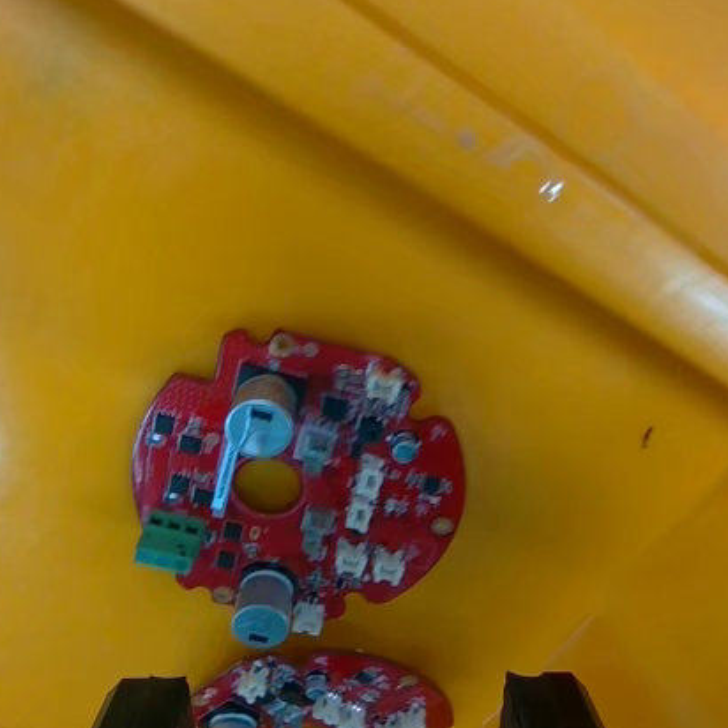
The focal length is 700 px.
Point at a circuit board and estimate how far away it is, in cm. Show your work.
Pixel: (377, 499)
Edges: (144, 421), (453, 534)
Size in pixels = √((453 − 144)² + (534 − 421)²) = 329 px
Actual size ≈ 9.1 cm
Distance from the camera = focal length × actual size ÷ size in pixels = 700 × 9.1 ÷ 329 = 19.4 cm
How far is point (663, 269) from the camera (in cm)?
11.2
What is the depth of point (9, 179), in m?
0.15
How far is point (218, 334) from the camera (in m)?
0.18
